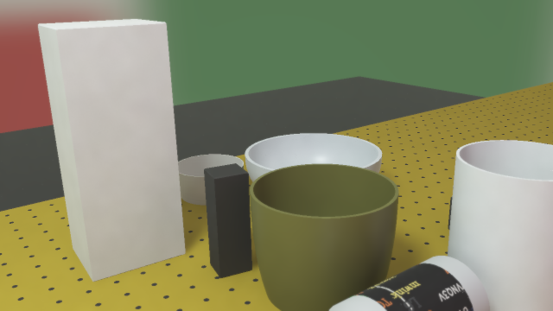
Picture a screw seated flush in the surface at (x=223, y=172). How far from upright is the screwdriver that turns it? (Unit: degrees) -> 2
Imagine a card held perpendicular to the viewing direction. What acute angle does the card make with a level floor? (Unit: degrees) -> 72
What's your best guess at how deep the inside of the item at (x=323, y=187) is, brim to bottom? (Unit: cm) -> 8
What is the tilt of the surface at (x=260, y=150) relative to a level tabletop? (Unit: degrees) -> 84
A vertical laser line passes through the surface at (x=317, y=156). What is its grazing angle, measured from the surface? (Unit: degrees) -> 28
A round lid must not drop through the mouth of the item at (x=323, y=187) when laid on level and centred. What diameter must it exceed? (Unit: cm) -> 10
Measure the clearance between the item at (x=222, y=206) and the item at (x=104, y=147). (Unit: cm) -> 3
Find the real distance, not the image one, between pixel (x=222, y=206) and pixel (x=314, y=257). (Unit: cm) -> 9
